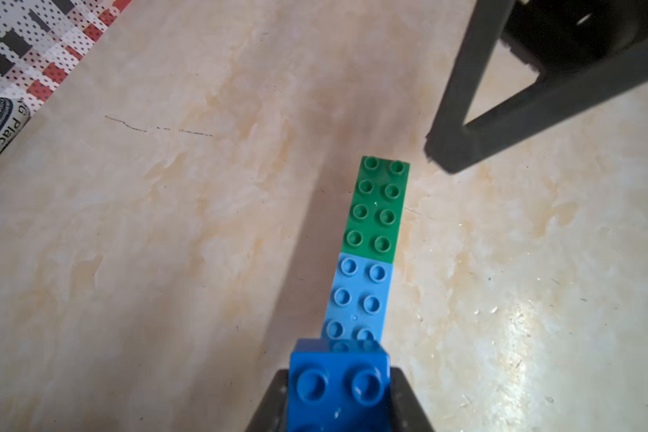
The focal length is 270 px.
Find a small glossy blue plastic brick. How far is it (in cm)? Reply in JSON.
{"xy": [357, 302], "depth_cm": 14.4}
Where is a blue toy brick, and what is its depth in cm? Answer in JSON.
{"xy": [339, 372], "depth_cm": 7.9}
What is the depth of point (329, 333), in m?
0.14
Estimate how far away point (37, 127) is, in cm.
32.0
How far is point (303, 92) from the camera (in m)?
0.30
